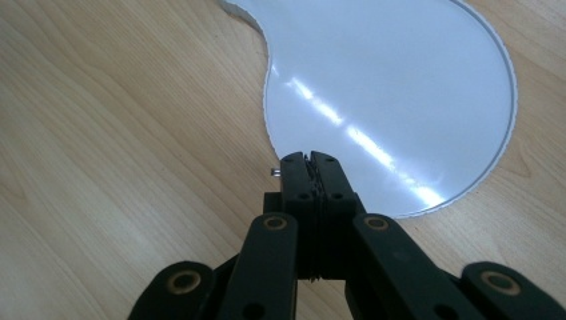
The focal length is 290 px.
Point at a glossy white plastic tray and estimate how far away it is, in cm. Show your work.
Location: (390, 96)
Edge pixels: (264, 108), (515, 108)
Size in pixels = 515 − 264 = 251 px
True size ≈ 16.8 cm
Depth = focal length × true size ÷ size in pixels = 290 × 16.8 ÷ 251 = 19.4 cm
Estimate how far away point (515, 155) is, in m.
0.20
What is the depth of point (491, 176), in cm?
19.8
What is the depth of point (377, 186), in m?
0.20
